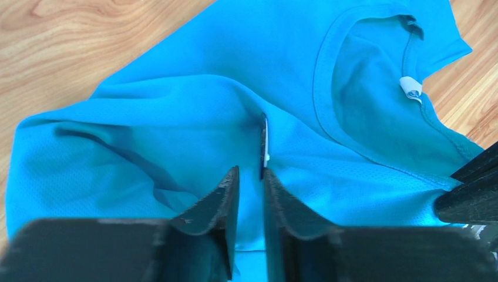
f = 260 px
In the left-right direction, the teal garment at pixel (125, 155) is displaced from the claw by 3 inches left.
